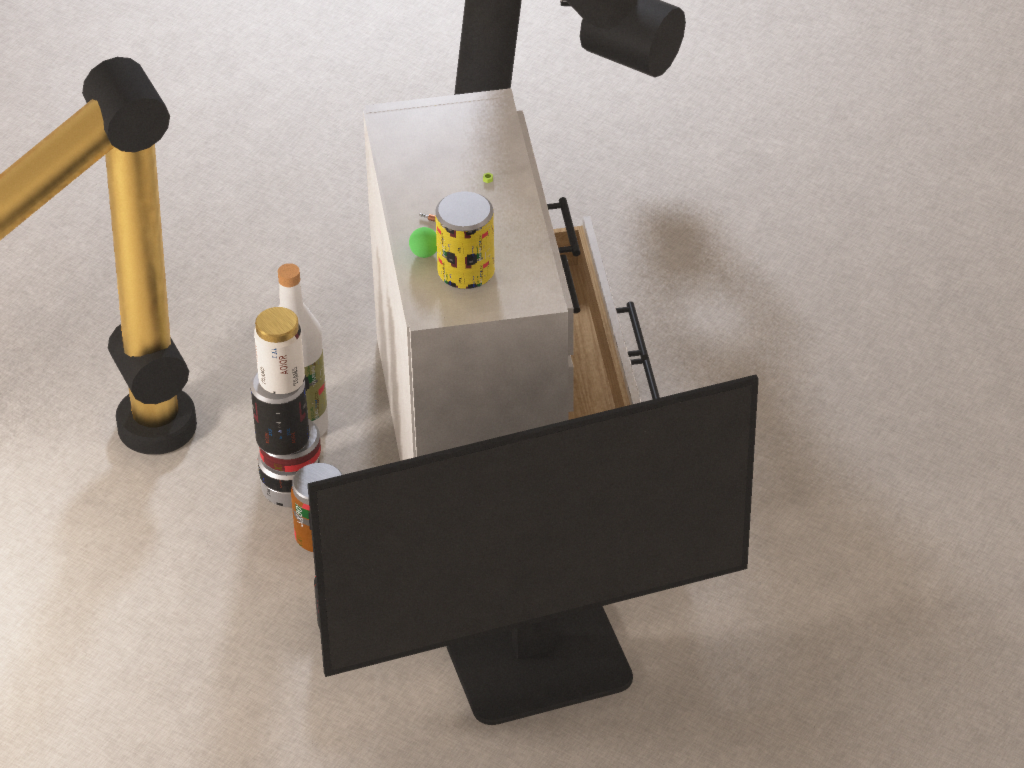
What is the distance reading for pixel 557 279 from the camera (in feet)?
13.513

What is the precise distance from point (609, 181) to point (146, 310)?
0.888 meters

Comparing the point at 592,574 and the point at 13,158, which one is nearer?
the point at 592,574

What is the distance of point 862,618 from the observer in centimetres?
428.4

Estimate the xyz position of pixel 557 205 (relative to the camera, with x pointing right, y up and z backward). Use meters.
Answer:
(0.062, 0.242, -4.306)

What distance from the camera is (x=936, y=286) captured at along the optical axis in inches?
186.52

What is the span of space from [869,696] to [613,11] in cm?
102.4

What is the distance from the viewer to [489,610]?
162.42 inches

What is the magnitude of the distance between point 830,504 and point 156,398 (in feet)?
3.122

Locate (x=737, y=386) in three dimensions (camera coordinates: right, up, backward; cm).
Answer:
(28.2, -0.3, -397.8)

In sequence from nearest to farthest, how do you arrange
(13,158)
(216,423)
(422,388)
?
(422,388) < (216,423) < (13,158)

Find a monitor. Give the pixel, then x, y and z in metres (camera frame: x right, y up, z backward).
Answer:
(534, 545), at (0.029, -0.206, -4.065)

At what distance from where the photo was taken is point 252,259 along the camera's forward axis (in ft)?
15.746

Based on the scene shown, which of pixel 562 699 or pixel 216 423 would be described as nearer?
pixel 562 699

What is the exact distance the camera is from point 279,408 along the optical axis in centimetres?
429.5

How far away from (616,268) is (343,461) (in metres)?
0.557

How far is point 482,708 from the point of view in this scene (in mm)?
4172

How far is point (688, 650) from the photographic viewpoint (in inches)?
167.29

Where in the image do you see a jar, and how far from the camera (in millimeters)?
(279, 350), 4229 millimeters
